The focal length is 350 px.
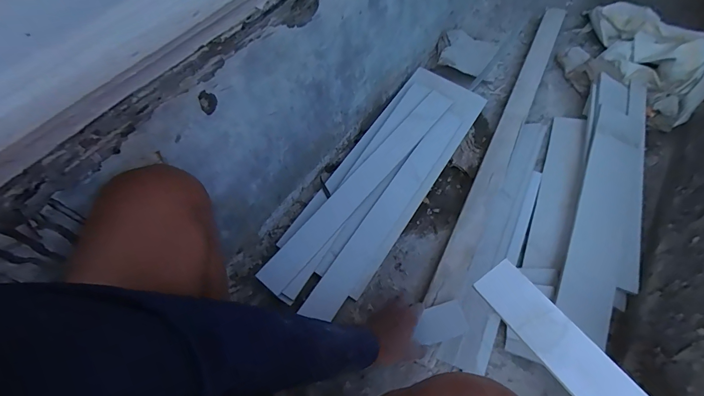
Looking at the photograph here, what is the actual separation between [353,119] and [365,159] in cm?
10.4

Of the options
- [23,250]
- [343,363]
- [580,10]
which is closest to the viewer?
[23,250]

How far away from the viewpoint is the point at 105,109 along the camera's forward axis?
34.0 cm

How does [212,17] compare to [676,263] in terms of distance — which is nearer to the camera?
[212,17]

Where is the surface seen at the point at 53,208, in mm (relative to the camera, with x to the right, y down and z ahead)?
(-312, 12, 365)

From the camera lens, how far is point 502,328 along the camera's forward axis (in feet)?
2.021

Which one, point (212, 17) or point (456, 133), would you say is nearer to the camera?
point (212, 17)

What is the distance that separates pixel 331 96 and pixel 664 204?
0.700m

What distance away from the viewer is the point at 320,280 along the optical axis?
26.57 inches

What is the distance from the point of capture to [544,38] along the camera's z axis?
0.953 meters

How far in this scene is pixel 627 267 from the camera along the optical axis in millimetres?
619

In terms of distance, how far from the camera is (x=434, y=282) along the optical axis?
2.123 feet

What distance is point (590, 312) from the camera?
22.70 inches

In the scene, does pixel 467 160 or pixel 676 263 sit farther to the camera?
pixel 467 160

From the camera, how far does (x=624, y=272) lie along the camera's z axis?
0.615m

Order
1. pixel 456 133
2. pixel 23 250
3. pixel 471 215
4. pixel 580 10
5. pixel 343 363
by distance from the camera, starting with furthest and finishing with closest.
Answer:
pixel 580 10, pixel 456 133, pixel 471 215, pixel 343 363, pixel 23 250

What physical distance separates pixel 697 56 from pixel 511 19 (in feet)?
1.543

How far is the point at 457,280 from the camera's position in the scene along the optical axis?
0.642 metres

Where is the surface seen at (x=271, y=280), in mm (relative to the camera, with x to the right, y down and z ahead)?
(-151, 155, 653)

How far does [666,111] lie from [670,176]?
182 mm

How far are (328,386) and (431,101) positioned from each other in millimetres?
644

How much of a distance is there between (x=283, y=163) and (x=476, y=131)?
0.488 metres

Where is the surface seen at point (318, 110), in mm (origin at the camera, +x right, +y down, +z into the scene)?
(-64, -167, 666)
